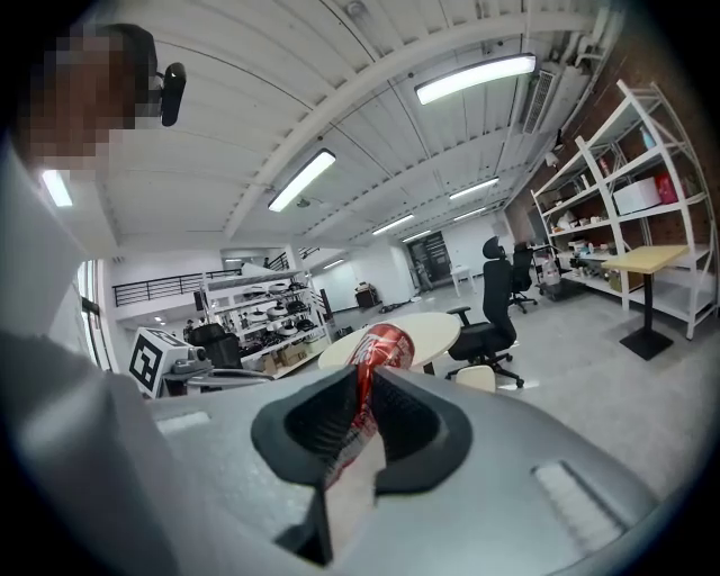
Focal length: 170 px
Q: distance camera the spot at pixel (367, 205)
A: 3.27 m
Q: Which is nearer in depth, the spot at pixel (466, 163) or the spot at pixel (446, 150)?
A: the spot at pixel (446, 150)
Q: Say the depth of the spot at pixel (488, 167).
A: 2.82 m
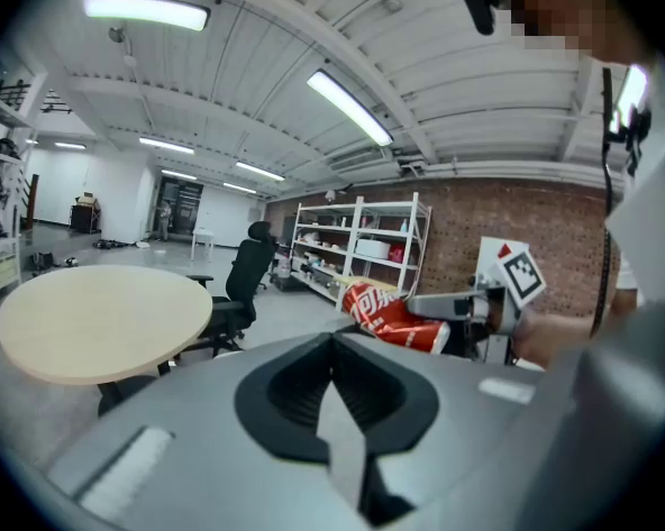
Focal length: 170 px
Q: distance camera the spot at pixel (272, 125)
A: 2.08 m
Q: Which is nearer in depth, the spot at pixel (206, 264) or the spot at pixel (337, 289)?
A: the spot at pixel (337, 289)
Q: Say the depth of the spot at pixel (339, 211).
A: 3.30 m
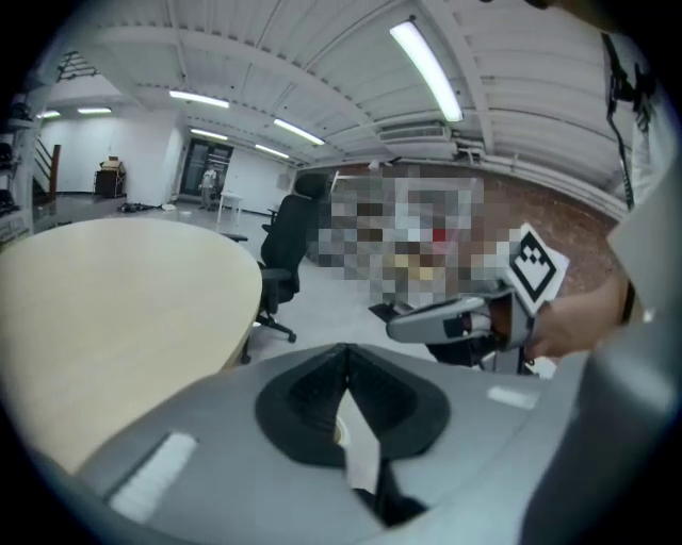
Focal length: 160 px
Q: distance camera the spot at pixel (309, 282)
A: 2.10 m
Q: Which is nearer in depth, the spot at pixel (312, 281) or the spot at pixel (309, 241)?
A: the spot at pixel (309, 241)
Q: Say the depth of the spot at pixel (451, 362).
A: 0.16 m
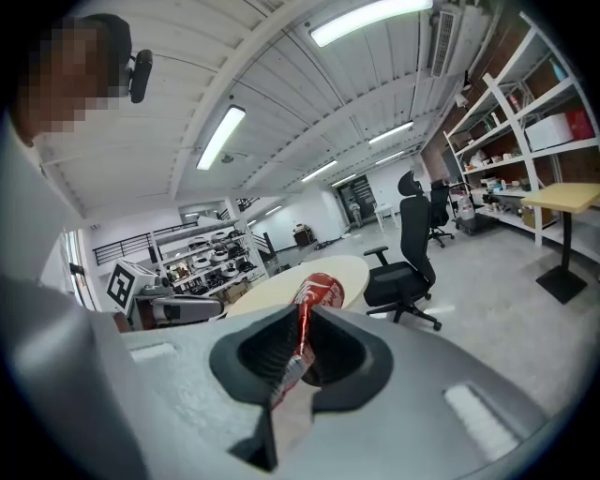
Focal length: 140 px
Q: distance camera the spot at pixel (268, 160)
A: 2.86 m
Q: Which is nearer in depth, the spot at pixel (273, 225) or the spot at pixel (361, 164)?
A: the spot at pixel (361, 164)
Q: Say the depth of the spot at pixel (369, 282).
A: 1.07 m
